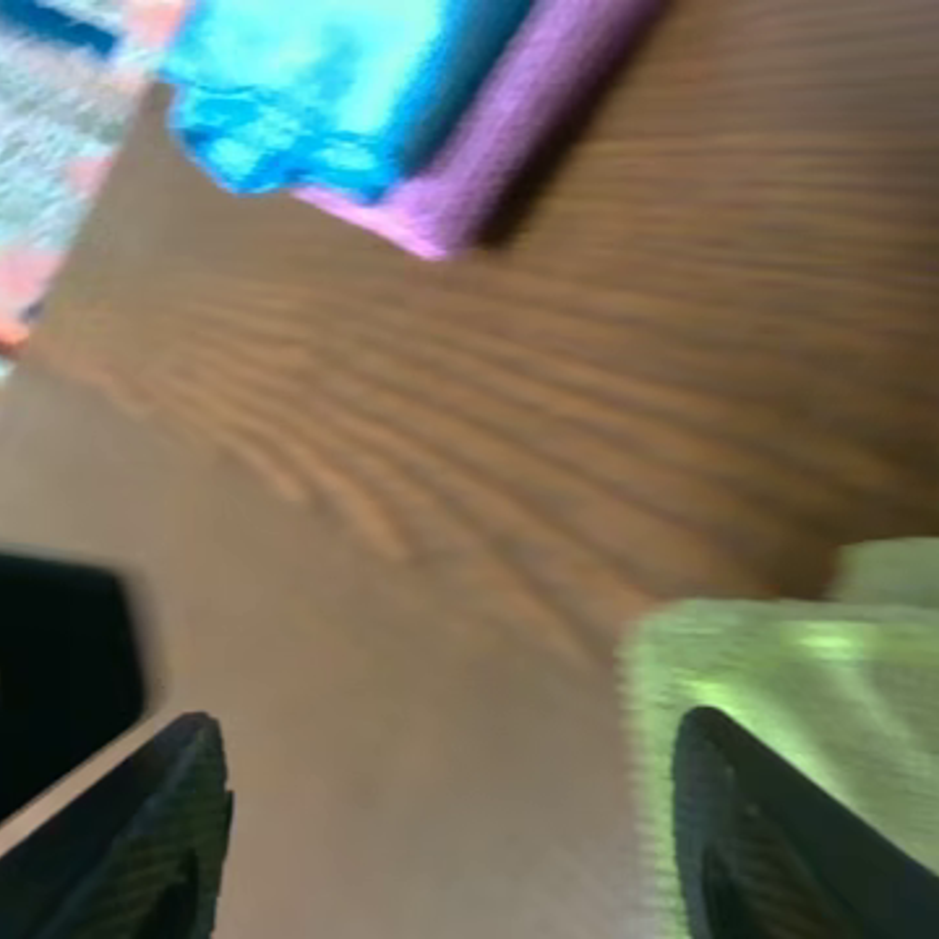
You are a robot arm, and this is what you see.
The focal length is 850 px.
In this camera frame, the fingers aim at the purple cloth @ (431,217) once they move up.
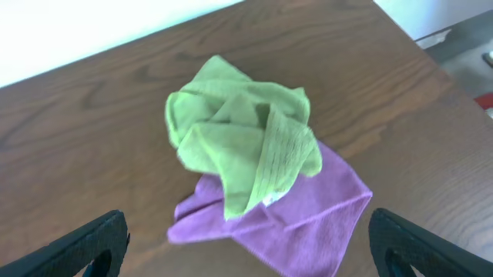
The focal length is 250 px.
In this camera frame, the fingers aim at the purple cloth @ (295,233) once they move down.
